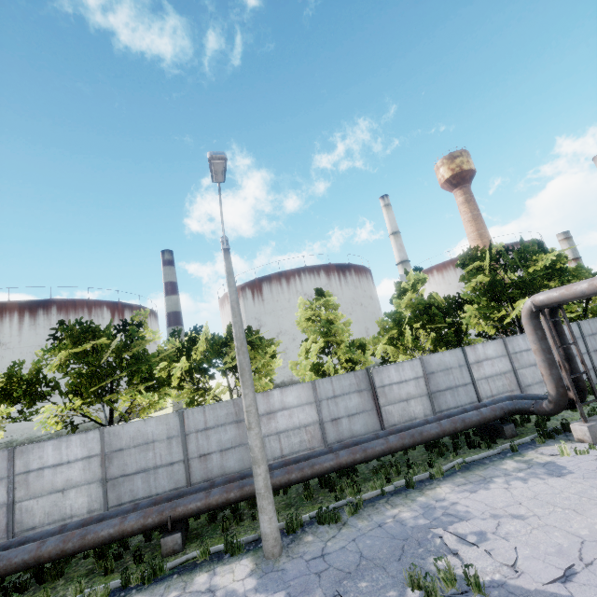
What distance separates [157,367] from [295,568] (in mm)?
10252

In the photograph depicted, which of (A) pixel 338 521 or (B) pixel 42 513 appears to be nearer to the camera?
(A) pixel 338 521

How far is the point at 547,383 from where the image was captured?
11.3 meters

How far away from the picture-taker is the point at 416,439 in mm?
11227

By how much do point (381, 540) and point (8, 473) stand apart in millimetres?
12747

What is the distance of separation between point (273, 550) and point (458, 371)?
41.3ft

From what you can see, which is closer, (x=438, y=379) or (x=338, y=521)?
(x=338, y=521)

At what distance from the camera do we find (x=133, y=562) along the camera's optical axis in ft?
28.1

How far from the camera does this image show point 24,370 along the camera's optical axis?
63.6 metres

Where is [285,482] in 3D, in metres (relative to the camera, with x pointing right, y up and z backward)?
(-0.42, -6.08, -9.84)

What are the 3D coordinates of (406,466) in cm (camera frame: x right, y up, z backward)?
(396, -619, -1097)

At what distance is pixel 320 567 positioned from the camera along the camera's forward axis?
687 centimetres

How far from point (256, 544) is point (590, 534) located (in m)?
7.81

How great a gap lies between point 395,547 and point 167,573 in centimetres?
595

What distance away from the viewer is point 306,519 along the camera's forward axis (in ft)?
29.6

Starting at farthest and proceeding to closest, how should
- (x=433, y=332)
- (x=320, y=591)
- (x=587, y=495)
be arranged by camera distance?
(x=433, y=332)
(x=587, y=495)
(x=320, y=591)

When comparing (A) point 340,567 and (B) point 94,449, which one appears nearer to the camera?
(A) point 340,567

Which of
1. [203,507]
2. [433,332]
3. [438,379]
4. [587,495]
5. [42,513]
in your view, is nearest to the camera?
[587,495]

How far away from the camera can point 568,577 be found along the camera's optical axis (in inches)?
208

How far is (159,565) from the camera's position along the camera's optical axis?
25.7 ft

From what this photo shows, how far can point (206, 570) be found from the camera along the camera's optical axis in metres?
7.64

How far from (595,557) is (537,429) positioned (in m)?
6.91

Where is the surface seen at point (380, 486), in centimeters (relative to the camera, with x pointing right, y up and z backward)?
(273, -629, -999)
